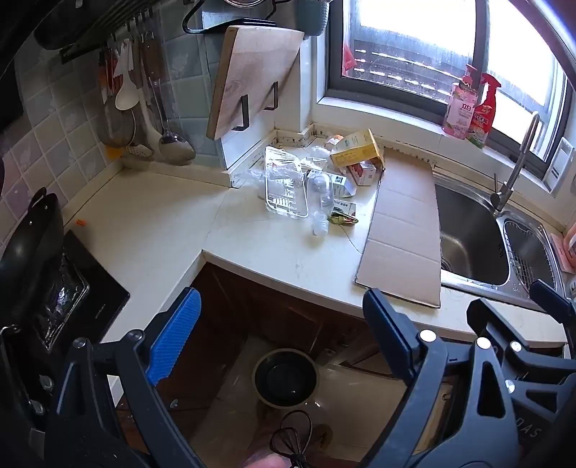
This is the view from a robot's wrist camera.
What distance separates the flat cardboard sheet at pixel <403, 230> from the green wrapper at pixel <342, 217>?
~13.8 centimeters.
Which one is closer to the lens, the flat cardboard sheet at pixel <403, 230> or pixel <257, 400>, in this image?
The flat cardboard sheet at pixel <403, 230>.
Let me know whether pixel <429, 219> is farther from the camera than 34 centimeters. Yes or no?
Yes.
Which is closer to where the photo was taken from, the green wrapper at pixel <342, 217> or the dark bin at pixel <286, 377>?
The green wrapper.
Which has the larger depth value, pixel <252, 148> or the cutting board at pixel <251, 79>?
Pixel <252, 148>.
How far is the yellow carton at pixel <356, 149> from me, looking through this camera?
~50.8 centimeters.
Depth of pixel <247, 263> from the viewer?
~38.5 centimeters.
